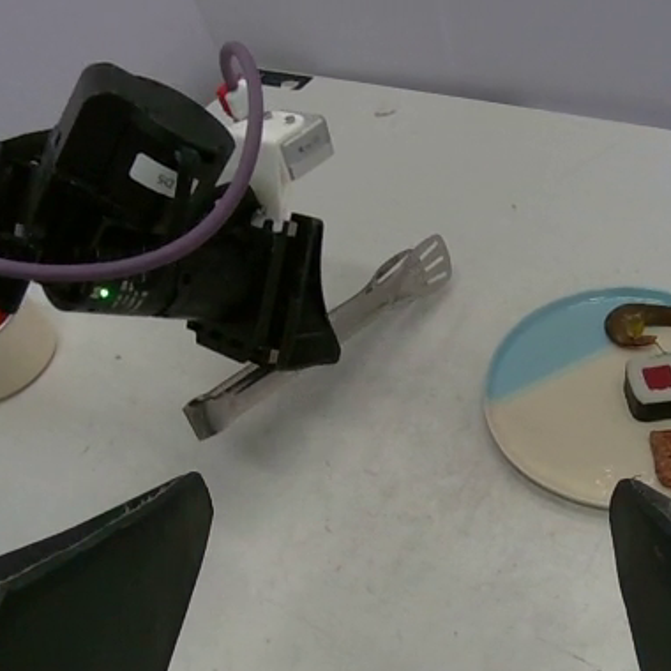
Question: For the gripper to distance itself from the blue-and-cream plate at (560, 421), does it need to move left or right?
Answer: left

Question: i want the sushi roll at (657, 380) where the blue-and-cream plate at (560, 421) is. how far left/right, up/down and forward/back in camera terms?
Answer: 0.064 meters left, 0.029 meters down, 0.026 meters forward

